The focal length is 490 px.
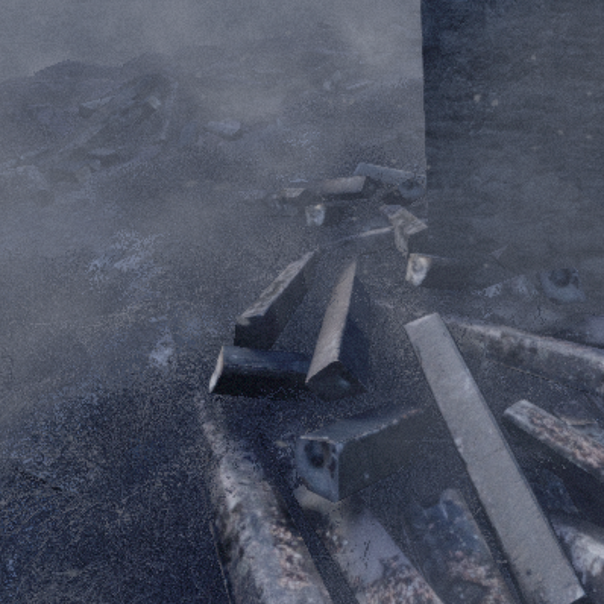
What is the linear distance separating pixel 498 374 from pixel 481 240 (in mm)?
893

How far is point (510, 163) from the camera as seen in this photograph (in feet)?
9.05

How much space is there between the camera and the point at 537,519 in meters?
2.02

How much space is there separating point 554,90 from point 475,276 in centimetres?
140

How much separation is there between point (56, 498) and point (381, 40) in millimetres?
11695

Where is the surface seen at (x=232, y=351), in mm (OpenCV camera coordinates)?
(-364, 253, 2846)

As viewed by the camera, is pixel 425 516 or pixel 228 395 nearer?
pixel 425 516

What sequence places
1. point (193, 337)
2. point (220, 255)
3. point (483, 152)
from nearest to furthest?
1. point (483, 152)
2. point (193, 337)
3. point (220, 255)

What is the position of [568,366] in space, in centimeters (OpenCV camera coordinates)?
(140, 34, 246)

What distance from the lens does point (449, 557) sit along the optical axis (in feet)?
6.70

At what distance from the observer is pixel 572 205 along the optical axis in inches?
108

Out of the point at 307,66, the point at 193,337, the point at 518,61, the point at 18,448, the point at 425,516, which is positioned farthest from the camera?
the point at 307,66

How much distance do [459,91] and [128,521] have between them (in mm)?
2824

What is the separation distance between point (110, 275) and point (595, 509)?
4214 mm

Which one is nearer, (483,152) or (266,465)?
(266,465)

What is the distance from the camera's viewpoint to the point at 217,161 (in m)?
5.80

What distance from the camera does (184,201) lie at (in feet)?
17.4

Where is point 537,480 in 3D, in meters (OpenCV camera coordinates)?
(1.18, 0.87, 2.42)

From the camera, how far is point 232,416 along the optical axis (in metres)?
2.95

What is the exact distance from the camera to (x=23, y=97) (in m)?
8.66

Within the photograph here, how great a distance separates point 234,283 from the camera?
396 cm

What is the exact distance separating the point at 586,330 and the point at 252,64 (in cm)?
1003
